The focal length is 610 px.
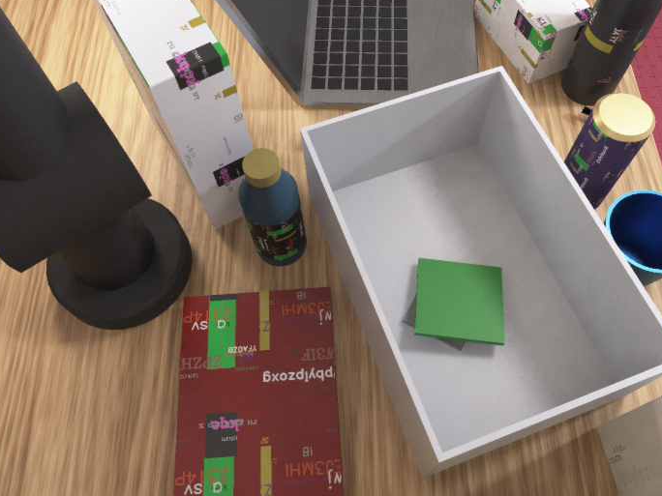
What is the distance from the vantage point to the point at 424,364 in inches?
22.21

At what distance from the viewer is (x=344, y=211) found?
637 millimetres

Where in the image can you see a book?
(257, 412)

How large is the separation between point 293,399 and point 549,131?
1.332ft

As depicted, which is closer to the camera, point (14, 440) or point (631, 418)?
point (631, 418)

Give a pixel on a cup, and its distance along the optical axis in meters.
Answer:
(653, 234), 0.581 meters

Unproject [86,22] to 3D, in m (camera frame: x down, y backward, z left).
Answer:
(-0.285, -0.772, 0.309)

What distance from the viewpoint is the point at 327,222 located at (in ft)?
1.882

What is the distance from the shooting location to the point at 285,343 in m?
0.565

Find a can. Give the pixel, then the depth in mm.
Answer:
(609,143), 519 mm

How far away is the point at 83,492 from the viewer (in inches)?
20.94

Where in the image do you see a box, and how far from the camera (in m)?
(173, 70), 0.441 m

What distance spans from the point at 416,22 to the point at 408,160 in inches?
8.02

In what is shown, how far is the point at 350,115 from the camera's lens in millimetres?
546

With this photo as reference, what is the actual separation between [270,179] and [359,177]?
170 millimetres

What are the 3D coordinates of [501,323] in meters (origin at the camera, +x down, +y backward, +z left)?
(0.070, -0.562, -0.158)

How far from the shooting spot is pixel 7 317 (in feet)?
1.983

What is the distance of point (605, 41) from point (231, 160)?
392 millimetres

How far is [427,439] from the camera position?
0.432 metres
